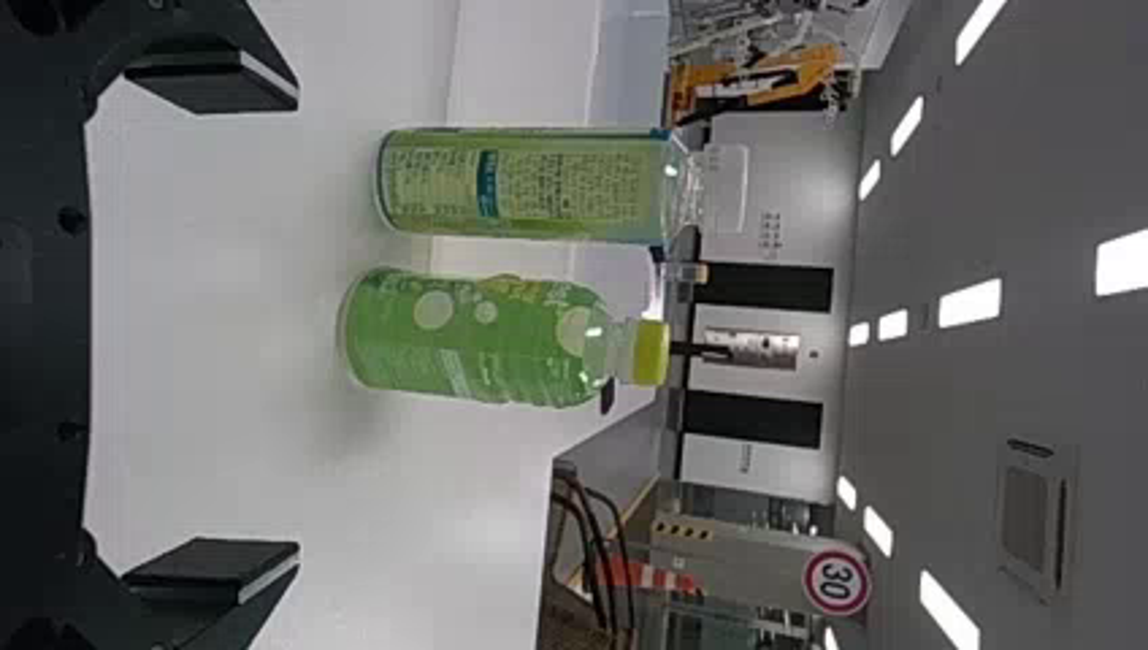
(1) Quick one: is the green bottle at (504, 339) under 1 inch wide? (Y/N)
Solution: N
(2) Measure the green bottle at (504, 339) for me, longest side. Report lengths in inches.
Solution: 5.7 inches
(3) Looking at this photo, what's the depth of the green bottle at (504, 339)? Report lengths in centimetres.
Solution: 23.7 centimetres
